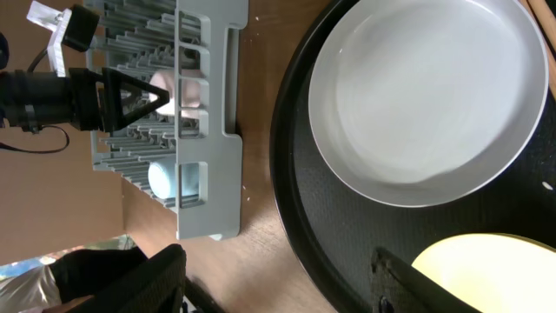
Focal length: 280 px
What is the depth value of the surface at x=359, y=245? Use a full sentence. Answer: Relative to the camera, the surface at x=359, y=245 sits at a depth of 29.8 cm.
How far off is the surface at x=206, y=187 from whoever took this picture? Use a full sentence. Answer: The surface at x=206, y=187 has a depth from the camera of 40.2 cm.
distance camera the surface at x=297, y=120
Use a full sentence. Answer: Seen from the camera, the surface at x=297, y=120 lies at a depth of 34.4 cm.
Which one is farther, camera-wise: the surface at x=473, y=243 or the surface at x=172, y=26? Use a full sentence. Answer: Of the surface at x=473, y=243 and the surface at x=172, y=26, the camera is farther from the surface at x=172, y=26.
